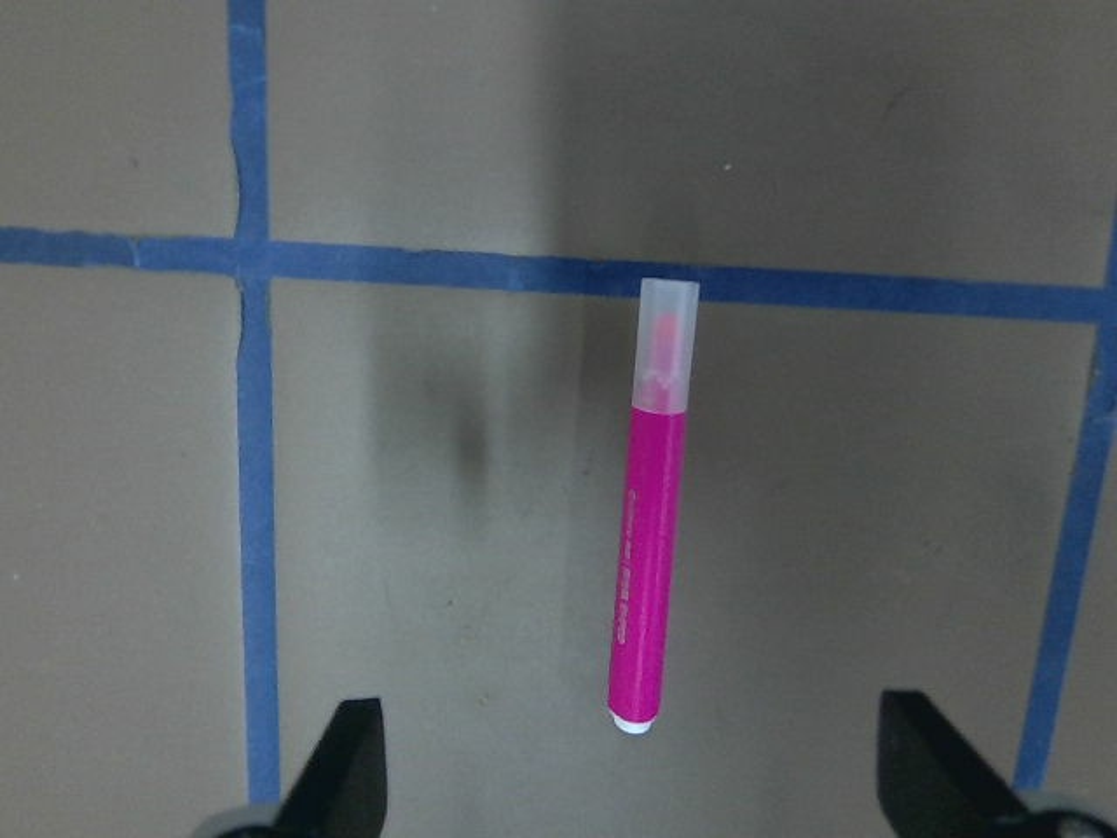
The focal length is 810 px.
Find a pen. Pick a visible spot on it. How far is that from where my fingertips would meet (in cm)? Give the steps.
Where the fingertips would meet: pixel (625, 711), depth: about 16.0 cm
Pen: pixel (646, 561), depth: about 21.8 cm
Ahead = object depth - fingertip depth = 21.8 - 16.0 = 5.8 cm
Right of the fingertips: about 1.0 cm
Down from the fingertips: about -2.0 cm
Straight-line distance = sqrt(ahead^2 + right^2 + down^2) = sqrt(5.8^2 + 1.0^2 + (-2.0)^2) = 6.2 cm
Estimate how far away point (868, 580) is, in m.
0.232
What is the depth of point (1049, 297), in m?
0.214
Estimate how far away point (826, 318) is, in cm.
21.5
